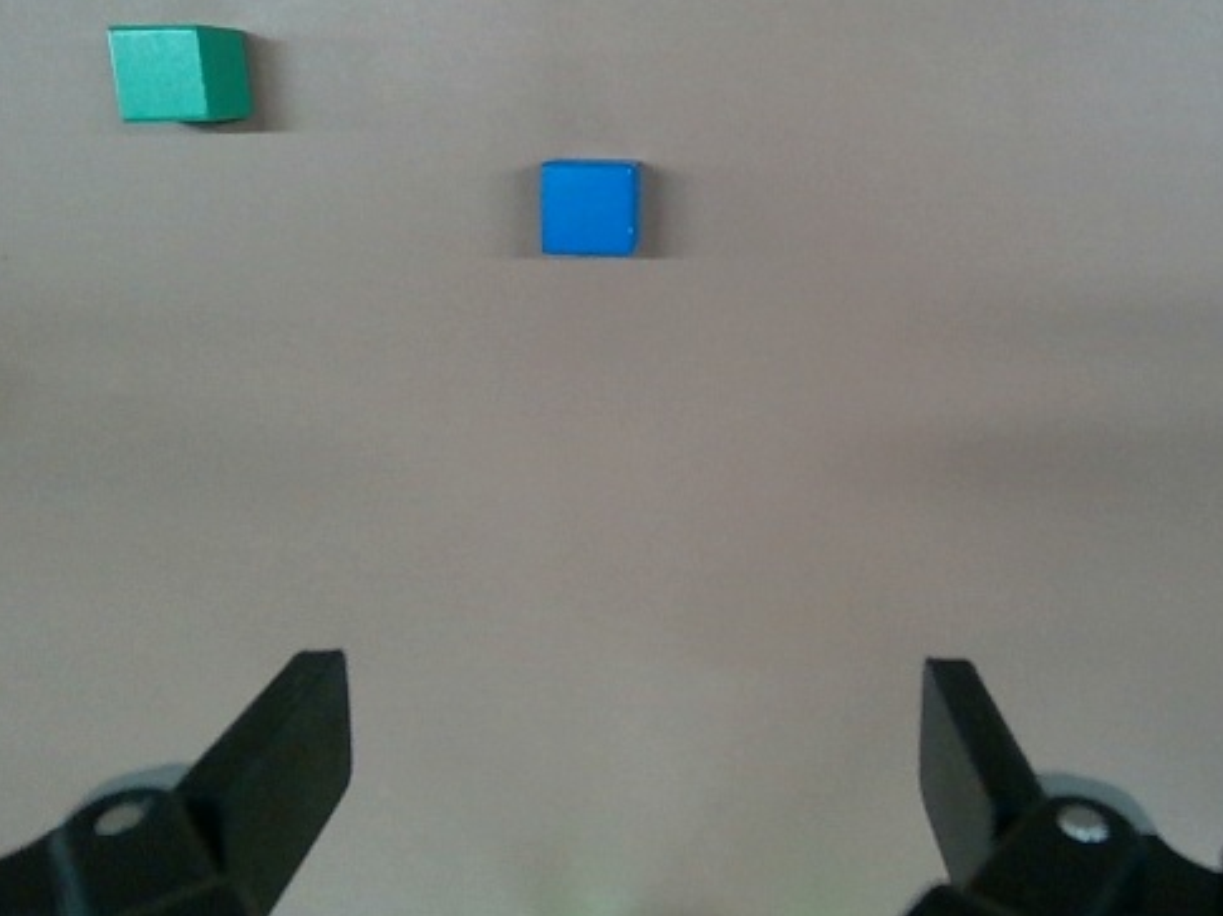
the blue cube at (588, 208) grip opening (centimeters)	5.5
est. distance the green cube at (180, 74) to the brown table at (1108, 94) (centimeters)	50.9
